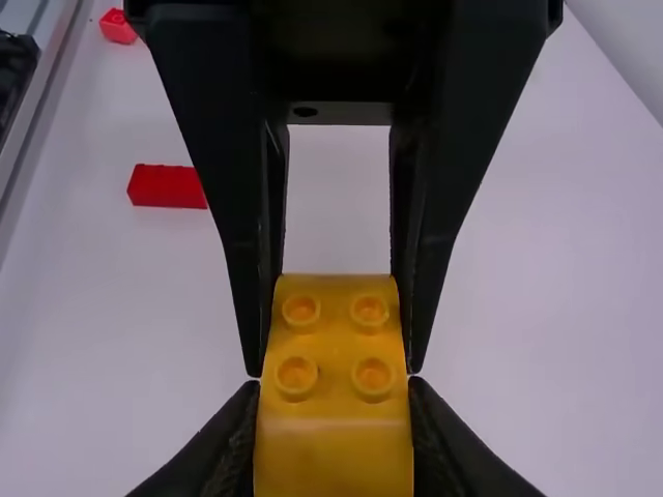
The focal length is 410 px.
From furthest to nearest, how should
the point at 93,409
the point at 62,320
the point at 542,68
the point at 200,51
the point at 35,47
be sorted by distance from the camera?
1. the point at 542,68
2. the point at 35,47
3. the point at 62,320
4. the point at 93,409
5. the point at 200,51

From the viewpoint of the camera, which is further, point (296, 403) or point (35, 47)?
point (35, 47)

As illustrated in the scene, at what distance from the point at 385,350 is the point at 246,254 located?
3.8 cm

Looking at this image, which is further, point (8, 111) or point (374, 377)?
point (8, 111)

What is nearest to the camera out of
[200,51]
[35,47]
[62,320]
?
[200,51]

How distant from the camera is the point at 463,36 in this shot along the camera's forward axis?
7.1cm

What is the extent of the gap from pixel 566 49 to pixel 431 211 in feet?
1.977

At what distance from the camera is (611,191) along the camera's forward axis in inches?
15.97

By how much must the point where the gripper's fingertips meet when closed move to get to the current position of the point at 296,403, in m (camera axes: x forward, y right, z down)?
(-0.011, -0.008, -0.004)

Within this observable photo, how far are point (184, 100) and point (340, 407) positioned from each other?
66mm

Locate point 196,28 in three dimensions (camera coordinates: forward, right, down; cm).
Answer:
(6.9, -2.3, -3.8)

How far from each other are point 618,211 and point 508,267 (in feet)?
0.485

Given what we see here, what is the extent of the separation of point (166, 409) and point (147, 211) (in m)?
0.165

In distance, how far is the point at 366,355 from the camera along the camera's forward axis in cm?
8.8

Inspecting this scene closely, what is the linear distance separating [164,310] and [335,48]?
258 mm

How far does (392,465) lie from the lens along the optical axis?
0.079m

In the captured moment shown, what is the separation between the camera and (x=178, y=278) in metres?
0.313

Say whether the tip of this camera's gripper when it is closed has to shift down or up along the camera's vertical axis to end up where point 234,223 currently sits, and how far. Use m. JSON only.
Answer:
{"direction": "up", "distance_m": 0.041}

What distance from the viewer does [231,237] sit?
0.083 metres

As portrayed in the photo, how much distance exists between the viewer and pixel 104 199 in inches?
13.59

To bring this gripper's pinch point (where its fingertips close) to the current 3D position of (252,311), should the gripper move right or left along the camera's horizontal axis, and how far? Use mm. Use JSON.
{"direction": "left", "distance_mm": 18}

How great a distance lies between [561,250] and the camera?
36.0cm

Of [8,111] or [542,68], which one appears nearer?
[8,111]

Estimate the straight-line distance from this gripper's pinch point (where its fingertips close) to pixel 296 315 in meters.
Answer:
0.022

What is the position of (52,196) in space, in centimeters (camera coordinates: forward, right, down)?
(34.3, -23.9, -4.9)

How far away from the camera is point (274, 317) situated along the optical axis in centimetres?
9.7

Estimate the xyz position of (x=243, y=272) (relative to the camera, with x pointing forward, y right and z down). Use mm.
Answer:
(87, -19, 4)
